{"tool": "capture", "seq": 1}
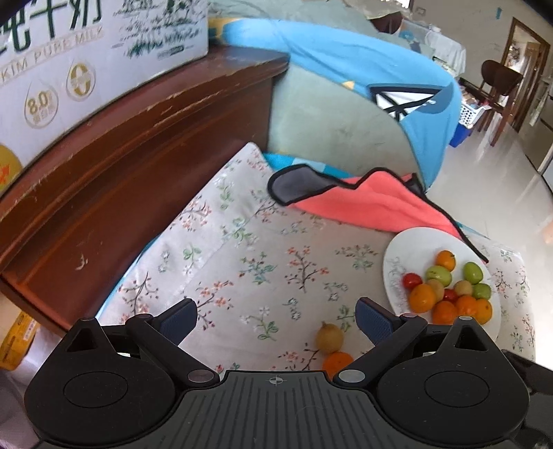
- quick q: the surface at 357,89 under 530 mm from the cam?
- Yes
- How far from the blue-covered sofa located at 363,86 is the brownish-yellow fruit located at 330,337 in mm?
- 349 mm
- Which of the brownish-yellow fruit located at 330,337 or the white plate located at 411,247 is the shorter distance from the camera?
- The brownish-yellow fruit
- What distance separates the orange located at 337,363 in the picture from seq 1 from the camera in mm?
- 206 mm
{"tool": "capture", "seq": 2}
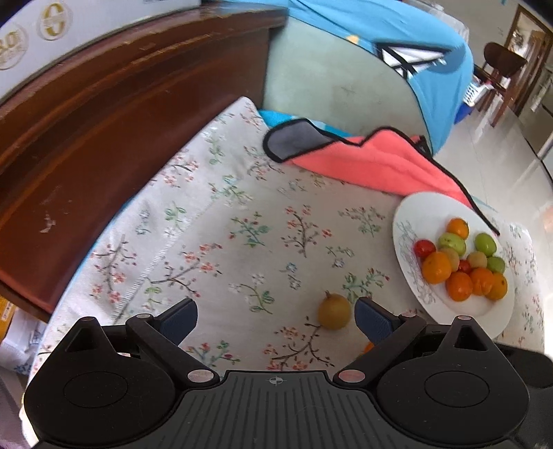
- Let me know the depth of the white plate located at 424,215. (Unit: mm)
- 286 mm
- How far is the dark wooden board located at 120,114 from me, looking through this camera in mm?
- 163 mm
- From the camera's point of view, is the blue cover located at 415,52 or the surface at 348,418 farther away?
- The blue cover located at 415,52
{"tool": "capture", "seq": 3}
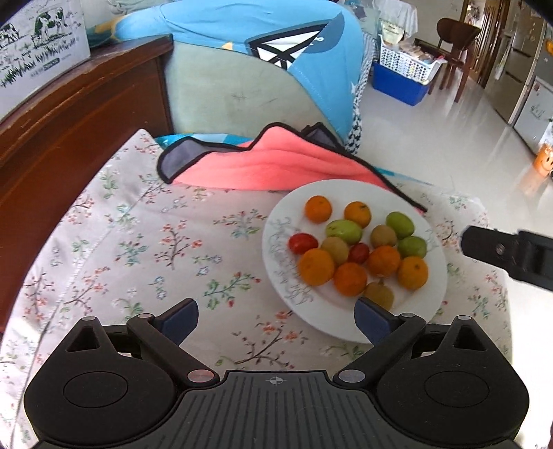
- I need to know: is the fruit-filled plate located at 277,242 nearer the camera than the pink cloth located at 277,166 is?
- Yes
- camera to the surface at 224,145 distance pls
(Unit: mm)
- 353 mm
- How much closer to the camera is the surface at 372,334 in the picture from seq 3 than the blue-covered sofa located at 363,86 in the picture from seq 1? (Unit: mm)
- 215 mm
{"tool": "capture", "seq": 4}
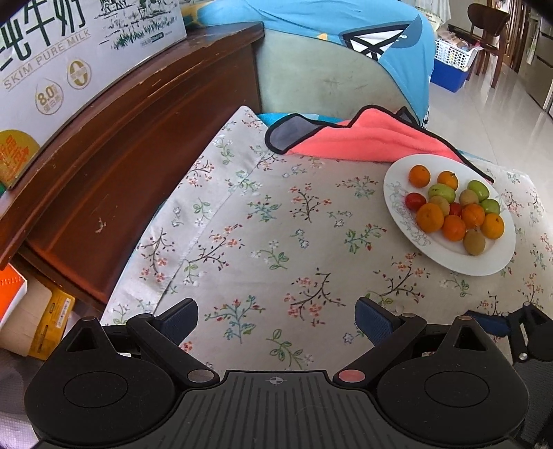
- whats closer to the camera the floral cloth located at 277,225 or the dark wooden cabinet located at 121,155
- The dark wooden cabinet
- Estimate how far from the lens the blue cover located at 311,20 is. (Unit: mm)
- 300 mm
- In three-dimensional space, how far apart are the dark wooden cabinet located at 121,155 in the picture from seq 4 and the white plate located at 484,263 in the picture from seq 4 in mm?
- 408 mm
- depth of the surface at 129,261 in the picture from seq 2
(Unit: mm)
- 206 mm
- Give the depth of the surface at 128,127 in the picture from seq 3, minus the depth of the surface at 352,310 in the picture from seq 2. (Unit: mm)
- 100 mm
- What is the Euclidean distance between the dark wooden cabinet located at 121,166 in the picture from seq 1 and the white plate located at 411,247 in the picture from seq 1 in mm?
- 354 mm
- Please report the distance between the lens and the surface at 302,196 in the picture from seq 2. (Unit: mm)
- 285 mm
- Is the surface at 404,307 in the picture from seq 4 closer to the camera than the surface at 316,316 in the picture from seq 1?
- Yes
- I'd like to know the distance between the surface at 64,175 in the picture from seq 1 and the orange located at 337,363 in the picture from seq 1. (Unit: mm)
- 261 mm
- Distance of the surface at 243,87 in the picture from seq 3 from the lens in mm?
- 343 mm
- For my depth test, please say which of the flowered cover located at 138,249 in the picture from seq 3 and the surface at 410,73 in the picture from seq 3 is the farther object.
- The surface at 410,73 in the picture from seq 3
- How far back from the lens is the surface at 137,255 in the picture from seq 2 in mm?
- 213 mm
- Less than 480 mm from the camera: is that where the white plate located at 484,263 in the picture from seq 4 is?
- Yes
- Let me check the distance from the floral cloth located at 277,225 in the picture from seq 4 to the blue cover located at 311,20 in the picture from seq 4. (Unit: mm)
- 338 mm
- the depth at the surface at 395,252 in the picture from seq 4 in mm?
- 256 mm
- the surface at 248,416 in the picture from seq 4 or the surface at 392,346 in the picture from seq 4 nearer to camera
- The surface at 248,416 in the picture from seq 4
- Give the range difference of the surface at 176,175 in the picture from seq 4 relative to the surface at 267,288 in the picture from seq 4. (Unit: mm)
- 54 mm
